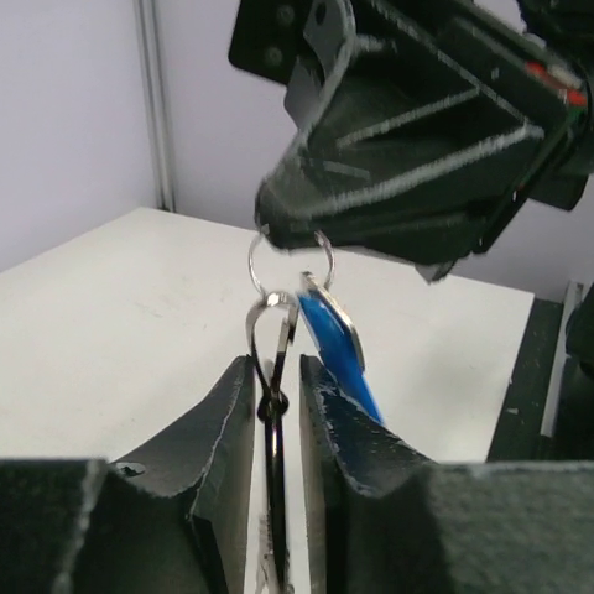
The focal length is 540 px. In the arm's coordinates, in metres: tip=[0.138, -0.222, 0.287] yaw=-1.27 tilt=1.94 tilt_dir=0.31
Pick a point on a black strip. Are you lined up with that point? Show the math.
Black strip: at (514, 442)
Where the gripper would land if it went straight down: (280, 367)
Error right in the picture ~ 0.215 m
Error up in the picture ~ 0.256 m (as if seen from straight overhead; perspective puts the point's pixel below the landing spot)
Picture right, in the arm's axes = (cos(yaw), sin(yaw)) = (cos(-1.27), sin(-1.27)) = (0.296, -0.955)
Picture up, in the arm's axes = (-sin(yaw), cos(yaw)) = (0.955, 0.296)
Move = error right * picture right + error up * picture up = 0.215 * (0.296, -0.955) + 0.256 * (0.955, 0.296) = (0.308, -0.130) m
Target = tip + move = (0.138, -0.222) + (0.308, -0.130) = (0.446, -0.352) m
Distance to move = sqrt(0.308**2 + (-0.130)**2) = 0.334 m
Lined up (within 0.02 m)? 0.334 >= 0.02, so no
